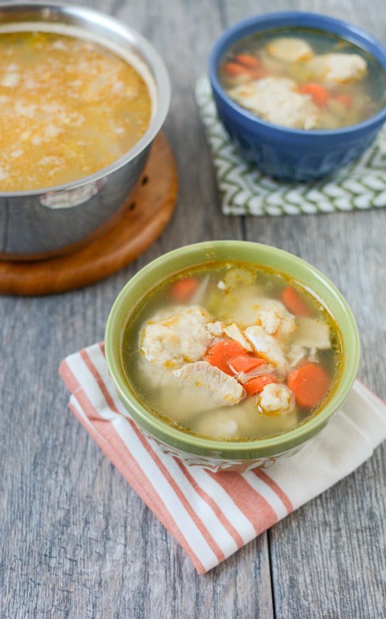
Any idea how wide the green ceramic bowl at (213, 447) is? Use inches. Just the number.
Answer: 5.8
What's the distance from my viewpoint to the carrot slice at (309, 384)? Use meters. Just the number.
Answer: 0.564
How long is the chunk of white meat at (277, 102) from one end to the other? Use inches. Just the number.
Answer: 2.7
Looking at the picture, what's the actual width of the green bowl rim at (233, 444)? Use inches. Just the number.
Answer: 5.6
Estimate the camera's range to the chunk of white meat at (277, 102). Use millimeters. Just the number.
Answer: 742
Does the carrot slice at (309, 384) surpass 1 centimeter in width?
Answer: Yes
